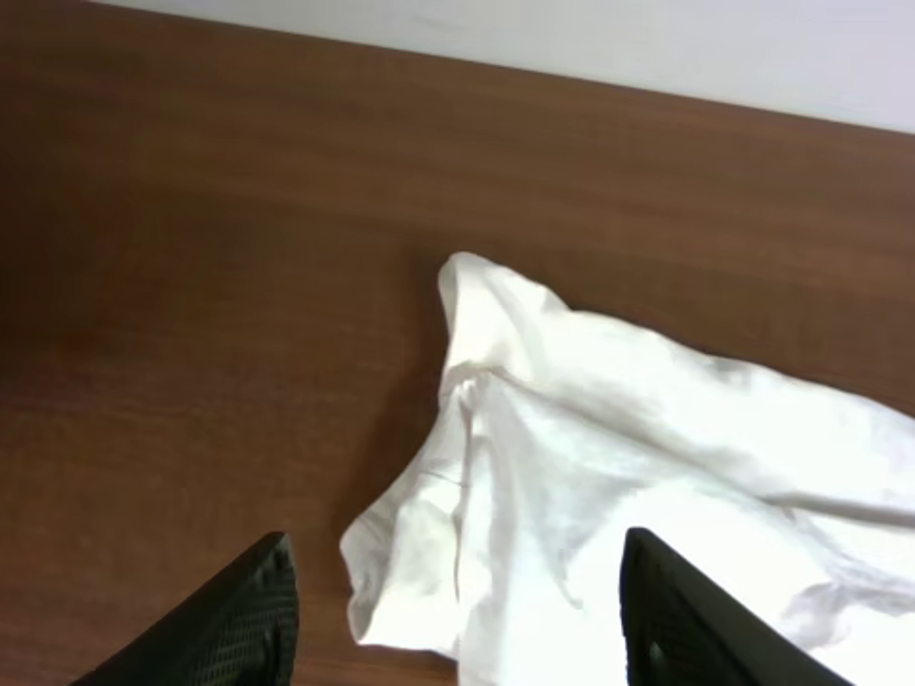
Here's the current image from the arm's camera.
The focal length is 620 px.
To grab the white fabric near <874, 526>, do I steer left or right?
Answer: right
Tool tip moves 11 in along its heading. Still short of the white fabric near <874, 526> afterwards? True or false?
Answer: false
